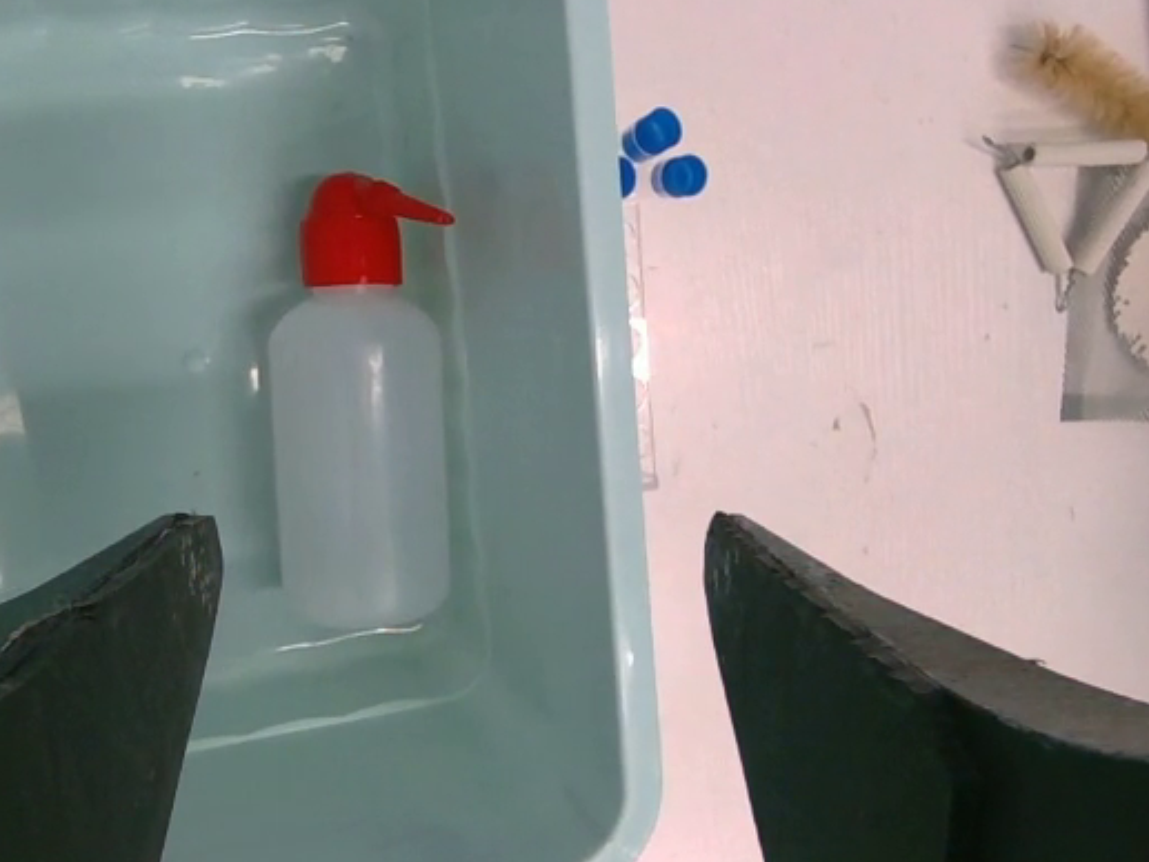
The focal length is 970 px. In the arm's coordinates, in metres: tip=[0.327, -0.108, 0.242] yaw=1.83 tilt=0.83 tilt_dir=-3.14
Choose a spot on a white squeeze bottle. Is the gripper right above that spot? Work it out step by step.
White squeeze bottle: at (361, 458)
Going straight down, the gripper lands at: (328, 431)
Gap right in the image ≈ 0.011 m
Gap up in the image ≈ -0.010 m
Image right, in the arm's axes = (cos(yaw), sin(yaw)) = (cos(1.83), sin(1.83)) = (-0.256, 0.967)
Image up, in the arm's axes = (-sin(yaw), cos(yaw)) = (-0.967, -0.256)
Move = gap right × image right + gap up × image up = 0.011 × (-0.256, 0.967) + (-0.010) × (-0.967, -0.256) = (0.007, 0.013) m
Target = tip + move = (0.327, -0.108) + (0.007, 0.013) = (0.334, -0.095) m
Length of the move = √(0.007² + 0.013²) = 0.015 m
Lined up (within 0.02 m)? 0.015 < 0.02, so yes
